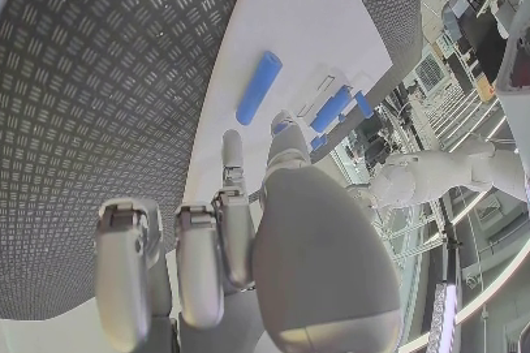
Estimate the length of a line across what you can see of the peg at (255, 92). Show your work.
True span ~ 4.9 cm
Endpoints: (241, 122), (274, 55)
Span in the image = sqrt((274 - 241)**2 + (122 - 55)**2) = 75 px
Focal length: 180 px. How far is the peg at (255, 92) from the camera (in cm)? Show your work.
Distance = focal length * true span / span in the image = 180 * 4.9 / 75 = 11.8 cm
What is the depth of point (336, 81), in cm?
17.9
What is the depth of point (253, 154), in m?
0.24
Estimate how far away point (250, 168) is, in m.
0.28
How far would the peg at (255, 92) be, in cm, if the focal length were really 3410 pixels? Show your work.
Distance = focal length * true span / span in the image = 3410 * 4.9 / 75 = 222.8 cm
